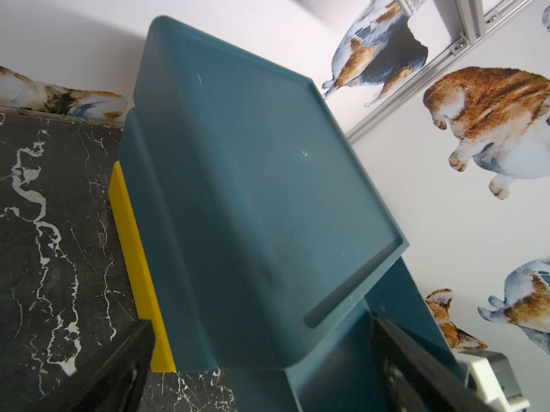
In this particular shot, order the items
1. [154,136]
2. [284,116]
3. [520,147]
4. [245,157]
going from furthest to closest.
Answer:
[520,147], [284,116], [154,136], [245,157]

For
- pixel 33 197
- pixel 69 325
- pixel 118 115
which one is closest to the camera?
pixel 69 325

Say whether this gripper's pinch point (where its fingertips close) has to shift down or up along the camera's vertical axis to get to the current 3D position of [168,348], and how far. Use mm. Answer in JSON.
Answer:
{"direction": "down", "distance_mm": 63}

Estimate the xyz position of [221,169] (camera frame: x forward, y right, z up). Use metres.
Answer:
(0.123, -0.029, 0.018)

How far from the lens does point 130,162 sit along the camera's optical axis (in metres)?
0.20

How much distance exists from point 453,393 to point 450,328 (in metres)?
0.77

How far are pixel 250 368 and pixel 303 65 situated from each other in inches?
17.87

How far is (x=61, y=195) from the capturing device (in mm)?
253

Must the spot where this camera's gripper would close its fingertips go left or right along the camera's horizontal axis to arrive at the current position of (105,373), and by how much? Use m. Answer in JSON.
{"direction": "left", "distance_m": 0.044}

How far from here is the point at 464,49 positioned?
573 mm

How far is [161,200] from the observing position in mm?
170

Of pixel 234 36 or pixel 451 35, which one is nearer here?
pixel 234 36

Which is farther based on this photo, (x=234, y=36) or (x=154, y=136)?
(x=234, y=36)

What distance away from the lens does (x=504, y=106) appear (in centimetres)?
55.6

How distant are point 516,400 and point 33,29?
0.57 m

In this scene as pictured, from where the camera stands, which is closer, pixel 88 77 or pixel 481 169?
pixel 88 77

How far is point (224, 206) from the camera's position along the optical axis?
0.390 ft

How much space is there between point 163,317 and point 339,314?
15.0cm

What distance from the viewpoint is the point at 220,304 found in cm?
13.0

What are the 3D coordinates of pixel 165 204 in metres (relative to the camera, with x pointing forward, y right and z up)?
(0.167, -0.081, 0.001)

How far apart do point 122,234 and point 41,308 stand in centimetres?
8.9

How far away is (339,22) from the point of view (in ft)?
1.27

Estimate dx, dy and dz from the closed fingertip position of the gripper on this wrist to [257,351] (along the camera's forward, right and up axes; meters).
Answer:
(0.015, -0.004, -0.016)

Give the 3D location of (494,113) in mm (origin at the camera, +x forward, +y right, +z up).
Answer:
(567, 517, 204)

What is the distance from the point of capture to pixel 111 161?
0.31 m

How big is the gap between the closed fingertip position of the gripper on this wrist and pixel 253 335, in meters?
0.02

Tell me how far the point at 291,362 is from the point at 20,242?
0.936ft
